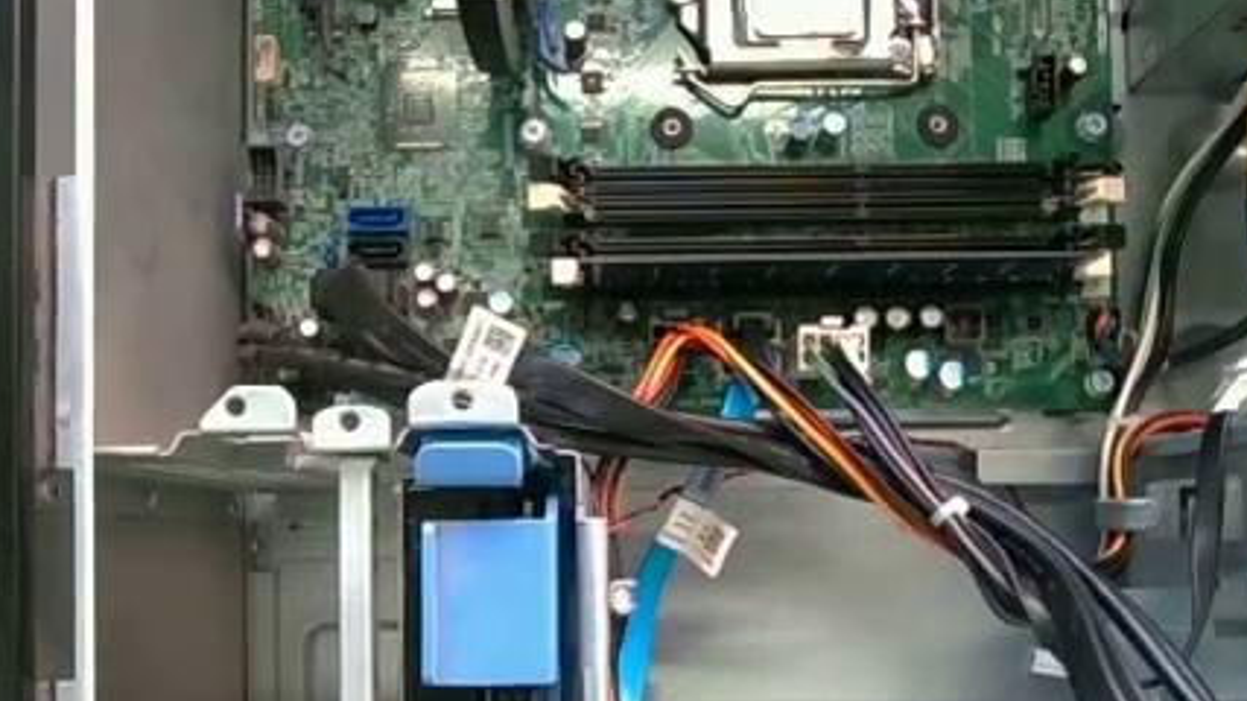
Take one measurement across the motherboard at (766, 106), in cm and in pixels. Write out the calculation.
Physical size ≈ 24.4 cm
Endpoints: (249, 106), (1111, 106)
Apparent size = 1111 - 249 = 862 px
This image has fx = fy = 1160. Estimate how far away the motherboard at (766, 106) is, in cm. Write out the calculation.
Depth = focal length * physical size / apparent size = 1160 * 24.4 / 862 = 32.8 cm
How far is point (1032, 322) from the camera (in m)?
0.323
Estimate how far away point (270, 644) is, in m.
0.335
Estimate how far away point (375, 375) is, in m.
0.267
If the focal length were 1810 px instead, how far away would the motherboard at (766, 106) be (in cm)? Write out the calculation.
Depth = focal length * physical size / apparent size = 1810 * 24.4 / 862 = 51.2 cm
